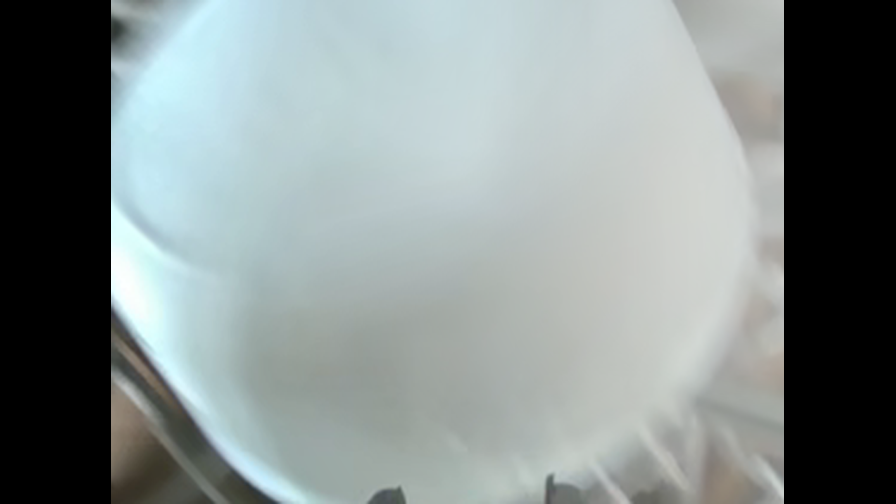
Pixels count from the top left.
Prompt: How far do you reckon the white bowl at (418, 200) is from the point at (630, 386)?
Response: Measured point to point, the white bowl at (418, 200) and the point at (630, 386) are 0.046 m apart.

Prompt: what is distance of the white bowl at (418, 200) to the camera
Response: Relative to the camera, the white bowl at (418, 200) sits at a depth of 0.117 m.

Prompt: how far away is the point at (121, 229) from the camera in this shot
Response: The point at (121, 229) appears at a camera distance of 0.121 m.

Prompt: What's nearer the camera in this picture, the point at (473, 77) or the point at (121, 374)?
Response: Weighing the point at (473, 77) against the point at (121, 374) for camera distance, the nearer is the point at (473, 77).

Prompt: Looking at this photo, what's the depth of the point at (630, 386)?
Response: The point at (630, 386) lies at roughly 0.126 m from the camera.

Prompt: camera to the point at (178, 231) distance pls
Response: The camera sees the point at (178, 231) at a depth of 0.118 m.

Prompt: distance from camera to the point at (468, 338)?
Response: The point at (468, 338) is at a depth of 0.120 m.

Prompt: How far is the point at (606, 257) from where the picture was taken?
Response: The distance from the camera to the point at (606, 257) is 0.121 m.

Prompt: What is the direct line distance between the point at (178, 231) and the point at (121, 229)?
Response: The straight-line distance between the point at (178, 231) and the point at (121, 229) is 0.010 m.

